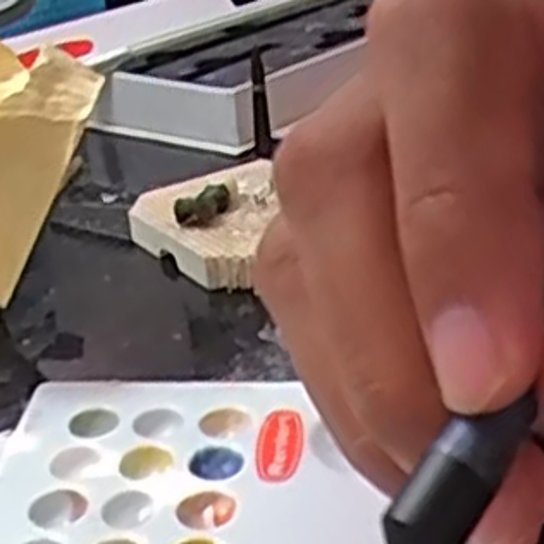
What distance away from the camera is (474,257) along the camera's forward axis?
11.7 centimetres

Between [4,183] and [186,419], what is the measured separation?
6.3 cm

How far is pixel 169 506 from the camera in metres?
0.20

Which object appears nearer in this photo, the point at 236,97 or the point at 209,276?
the point at 209,276

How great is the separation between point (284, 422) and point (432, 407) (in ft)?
0.32

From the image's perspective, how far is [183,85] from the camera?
41.5 cm

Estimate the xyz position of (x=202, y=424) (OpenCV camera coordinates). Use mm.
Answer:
(-14, 31, 222)

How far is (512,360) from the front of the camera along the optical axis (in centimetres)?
11.6

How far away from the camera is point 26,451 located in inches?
8.45

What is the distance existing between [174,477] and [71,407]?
0.03 metres

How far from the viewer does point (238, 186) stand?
0.34 metres

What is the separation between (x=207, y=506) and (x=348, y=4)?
1.264ft

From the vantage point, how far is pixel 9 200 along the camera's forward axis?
0.759 ft

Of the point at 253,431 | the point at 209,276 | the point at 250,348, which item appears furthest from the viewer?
the point at 209,276

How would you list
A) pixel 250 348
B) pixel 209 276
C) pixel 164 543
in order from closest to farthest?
pixel 164 543
pixel 250 348
pixel 209 276

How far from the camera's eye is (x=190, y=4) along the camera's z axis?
0.63 m

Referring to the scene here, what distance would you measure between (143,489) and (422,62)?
112 mm

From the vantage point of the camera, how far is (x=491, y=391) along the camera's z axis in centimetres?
11.7

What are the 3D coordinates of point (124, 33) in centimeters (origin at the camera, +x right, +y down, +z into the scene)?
(-8.0, -13.0, 58.1)

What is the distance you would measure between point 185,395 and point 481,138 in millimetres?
127

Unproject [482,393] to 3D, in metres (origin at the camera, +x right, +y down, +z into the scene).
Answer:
(0.023, 0.013, 0.118)

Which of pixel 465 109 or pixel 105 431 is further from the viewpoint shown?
pixel 105 431

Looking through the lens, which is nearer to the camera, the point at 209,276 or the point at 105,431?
the point at 105,431
